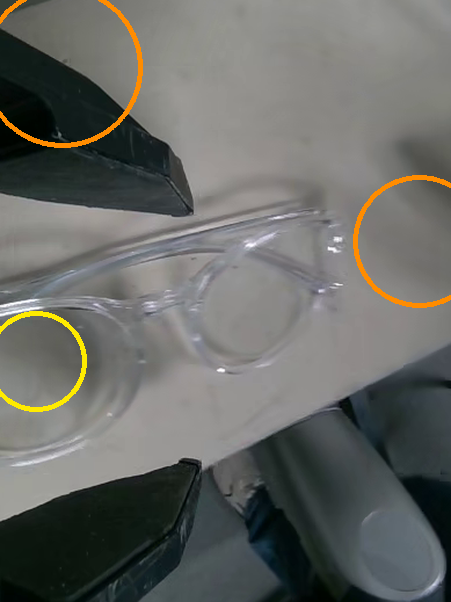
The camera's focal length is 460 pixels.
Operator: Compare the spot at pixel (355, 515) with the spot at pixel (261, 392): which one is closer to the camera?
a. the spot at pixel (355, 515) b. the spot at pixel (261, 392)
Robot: b. the spot at pixel (261, 392)
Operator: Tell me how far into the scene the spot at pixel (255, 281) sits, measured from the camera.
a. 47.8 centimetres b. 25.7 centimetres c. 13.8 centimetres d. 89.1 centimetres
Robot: c. 13.8 centimetres
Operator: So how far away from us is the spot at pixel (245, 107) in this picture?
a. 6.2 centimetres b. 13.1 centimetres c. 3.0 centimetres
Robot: b. 13.1 centimetres
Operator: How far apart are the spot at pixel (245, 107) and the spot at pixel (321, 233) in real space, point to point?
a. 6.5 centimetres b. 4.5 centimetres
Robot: b. 4.5 centimetres
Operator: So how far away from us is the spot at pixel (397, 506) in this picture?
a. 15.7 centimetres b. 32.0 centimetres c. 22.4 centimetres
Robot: b. 32.0 centimetres
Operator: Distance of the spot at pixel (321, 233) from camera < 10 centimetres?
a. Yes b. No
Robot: b. No
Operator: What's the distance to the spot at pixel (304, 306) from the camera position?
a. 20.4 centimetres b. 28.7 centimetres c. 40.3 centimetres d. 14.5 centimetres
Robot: d. 14.5 centimetres
